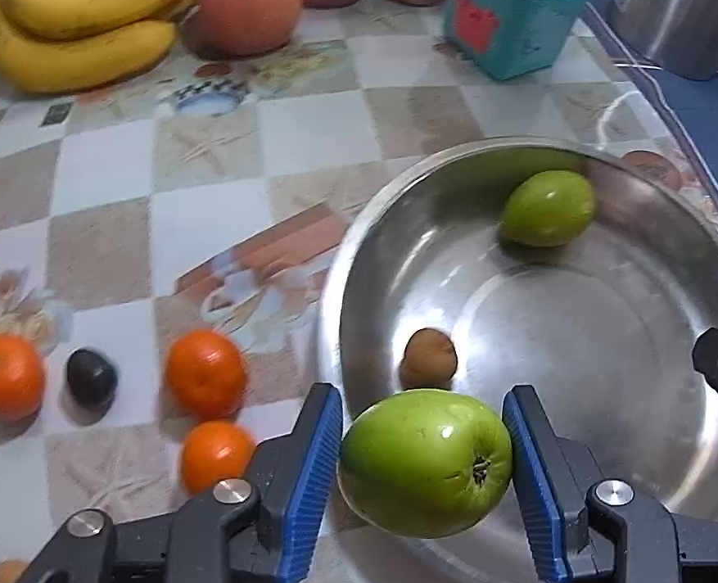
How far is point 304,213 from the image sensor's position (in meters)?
0.26

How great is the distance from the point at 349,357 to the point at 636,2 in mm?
388

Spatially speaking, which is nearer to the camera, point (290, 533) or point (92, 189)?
point (290, 533)

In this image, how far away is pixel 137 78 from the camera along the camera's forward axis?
0.30 metres

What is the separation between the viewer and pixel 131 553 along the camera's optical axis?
0.226ft

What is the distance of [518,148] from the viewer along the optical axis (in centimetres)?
24.7

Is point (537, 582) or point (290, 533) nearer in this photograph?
point (290, 533)

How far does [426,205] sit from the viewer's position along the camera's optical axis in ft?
0.79

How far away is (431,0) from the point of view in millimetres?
347

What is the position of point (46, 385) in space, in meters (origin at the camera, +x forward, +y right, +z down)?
(0.211, -0.155, 0.047)

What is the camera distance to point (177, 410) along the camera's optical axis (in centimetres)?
21.2

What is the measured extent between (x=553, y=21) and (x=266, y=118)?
19.5 centimetres

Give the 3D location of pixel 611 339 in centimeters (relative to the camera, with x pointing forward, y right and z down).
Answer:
(23.5, 12.8, 2.6)

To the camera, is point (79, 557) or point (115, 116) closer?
point (79, 557)

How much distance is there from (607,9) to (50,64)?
480 millimetres

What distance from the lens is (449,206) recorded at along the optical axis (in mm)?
249

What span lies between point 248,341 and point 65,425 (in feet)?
0.33

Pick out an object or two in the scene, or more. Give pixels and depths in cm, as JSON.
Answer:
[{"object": "dark plum", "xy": [92, 377], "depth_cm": 19.7}, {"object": "green apple", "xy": [424, 465], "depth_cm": 9.4}, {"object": "wall stand bananas", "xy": [96, 7], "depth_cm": 25.9}, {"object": "teal box", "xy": [519, 28], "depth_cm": 27.3}]
